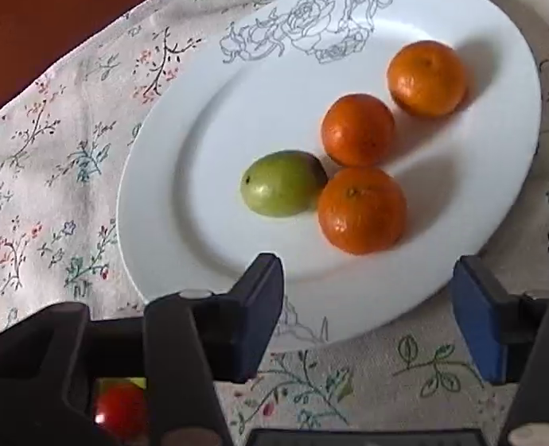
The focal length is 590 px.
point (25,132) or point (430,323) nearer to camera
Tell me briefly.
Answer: Point (430,323) is closer.
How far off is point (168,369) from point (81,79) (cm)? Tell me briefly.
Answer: They're about 35.7 cm apart.
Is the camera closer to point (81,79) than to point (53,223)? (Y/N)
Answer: N
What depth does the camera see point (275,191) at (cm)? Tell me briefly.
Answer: Approximately 23.4 cm.
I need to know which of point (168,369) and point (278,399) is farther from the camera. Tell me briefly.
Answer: That would be point (278,399).
